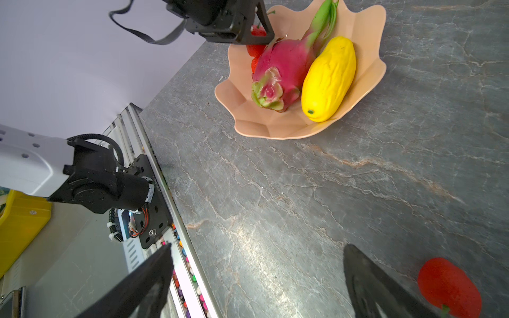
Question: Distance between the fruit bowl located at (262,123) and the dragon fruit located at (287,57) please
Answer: 9.5cm

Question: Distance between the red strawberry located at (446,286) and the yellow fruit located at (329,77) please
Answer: 21.3cm

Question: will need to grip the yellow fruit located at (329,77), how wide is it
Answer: 5.3cm

